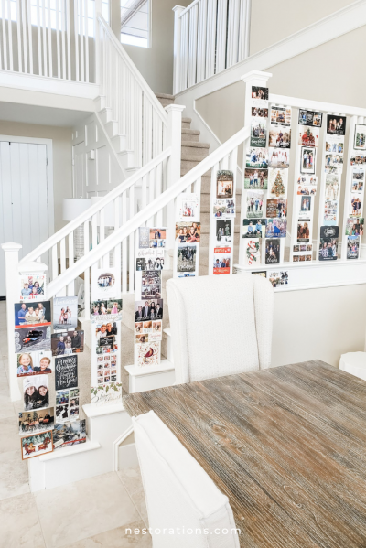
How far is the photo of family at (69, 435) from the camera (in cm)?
220.3
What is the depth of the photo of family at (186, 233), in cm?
231.4
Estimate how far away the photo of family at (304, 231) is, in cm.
263.1
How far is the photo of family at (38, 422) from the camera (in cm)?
208.2
